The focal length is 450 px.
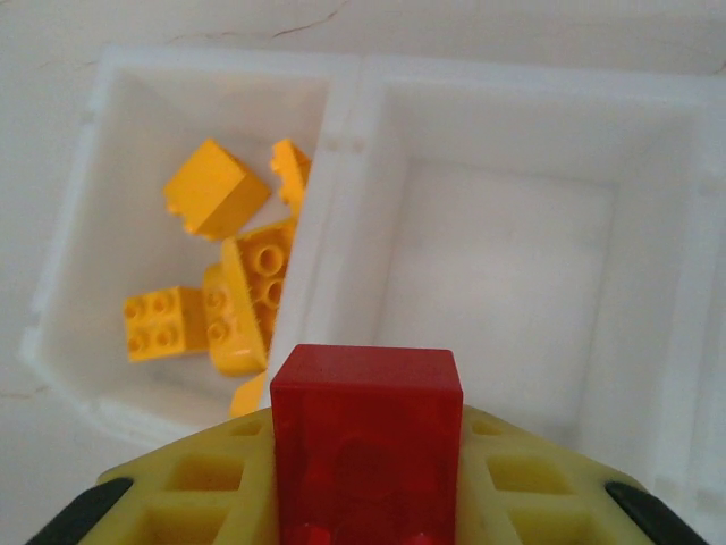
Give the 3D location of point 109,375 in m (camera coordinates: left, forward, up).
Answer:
(0.123, 0.216, -0.050)

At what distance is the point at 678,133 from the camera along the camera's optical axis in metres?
0.14

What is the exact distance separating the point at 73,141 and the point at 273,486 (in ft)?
1.02

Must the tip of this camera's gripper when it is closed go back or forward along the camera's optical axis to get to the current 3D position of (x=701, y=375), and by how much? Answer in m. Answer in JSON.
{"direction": "forward", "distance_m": 0.031}

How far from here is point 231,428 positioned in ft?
0.26

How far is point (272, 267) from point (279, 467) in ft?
0.45

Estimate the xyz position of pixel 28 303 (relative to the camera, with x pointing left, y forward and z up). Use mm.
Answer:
(213, 283, -20)

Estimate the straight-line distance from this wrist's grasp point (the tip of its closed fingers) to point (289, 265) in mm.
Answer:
80

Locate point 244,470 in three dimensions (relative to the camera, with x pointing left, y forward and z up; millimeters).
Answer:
(18, 68, -30)

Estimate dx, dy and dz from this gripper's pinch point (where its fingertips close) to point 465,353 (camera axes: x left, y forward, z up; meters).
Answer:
(-0.049, 0.120, -0.005)

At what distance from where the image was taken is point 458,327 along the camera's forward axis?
216 mm

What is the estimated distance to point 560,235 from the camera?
0.21m

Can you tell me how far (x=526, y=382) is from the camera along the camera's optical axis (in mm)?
206

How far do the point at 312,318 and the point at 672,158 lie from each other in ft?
0.44

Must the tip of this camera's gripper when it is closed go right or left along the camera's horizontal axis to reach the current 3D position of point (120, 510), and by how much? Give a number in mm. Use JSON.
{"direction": "left", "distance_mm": 32}

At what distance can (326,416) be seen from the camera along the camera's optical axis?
0.07 meters

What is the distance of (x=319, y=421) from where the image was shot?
0.227 ft

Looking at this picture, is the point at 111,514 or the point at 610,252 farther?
the point at 610,252

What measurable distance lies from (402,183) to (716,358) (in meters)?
0.14

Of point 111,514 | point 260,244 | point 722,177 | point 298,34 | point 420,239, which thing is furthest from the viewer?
point 298,34

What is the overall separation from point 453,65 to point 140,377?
0.21 meters

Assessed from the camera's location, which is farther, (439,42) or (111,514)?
(439,42)

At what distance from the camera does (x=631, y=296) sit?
0.16 metres

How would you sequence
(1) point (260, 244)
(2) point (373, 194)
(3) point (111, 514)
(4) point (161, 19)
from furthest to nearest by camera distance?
(4) point (161, 19), (1) point (260, 244), (2) point (373, 194), (3) point (111, 514)

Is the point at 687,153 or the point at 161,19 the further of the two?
the point at 161,19

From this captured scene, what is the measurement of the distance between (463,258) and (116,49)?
18.2 cm

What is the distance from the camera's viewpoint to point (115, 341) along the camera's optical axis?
0.710ft
